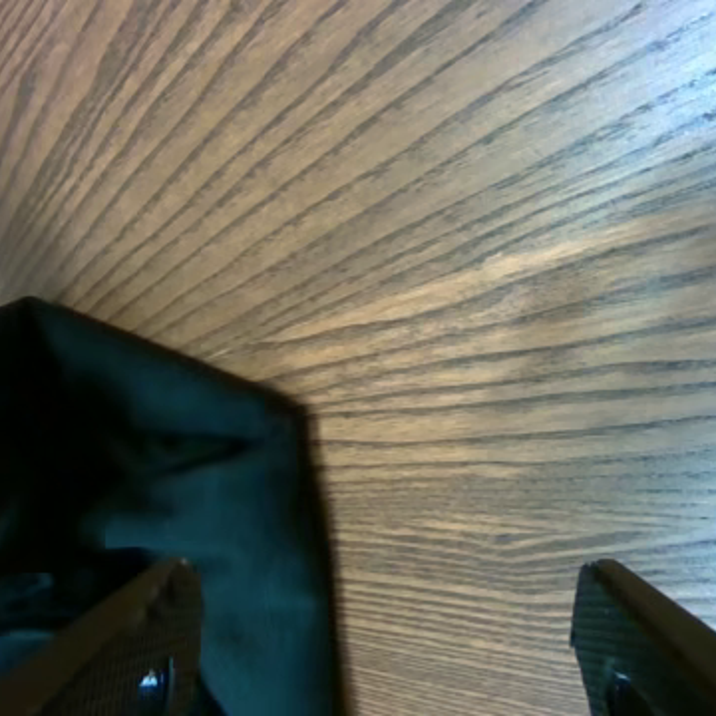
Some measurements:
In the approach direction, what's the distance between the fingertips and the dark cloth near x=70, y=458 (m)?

0.133 m.

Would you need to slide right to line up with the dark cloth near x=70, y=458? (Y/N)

N.

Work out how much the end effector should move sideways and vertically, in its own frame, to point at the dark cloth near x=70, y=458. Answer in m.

0.120 m left; 0.065 m down.

